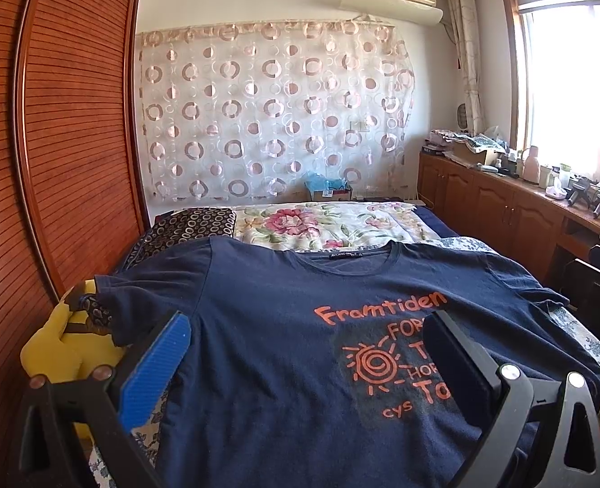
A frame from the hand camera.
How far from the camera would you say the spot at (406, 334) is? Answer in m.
0.32

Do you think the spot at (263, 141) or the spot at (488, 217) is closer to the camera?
spot at (488, 217)

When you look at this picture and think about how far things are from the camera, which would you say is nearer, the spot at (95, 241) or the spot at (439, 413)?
spot at (439, 413)

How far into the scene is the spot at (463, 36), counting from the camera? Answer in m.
1.45

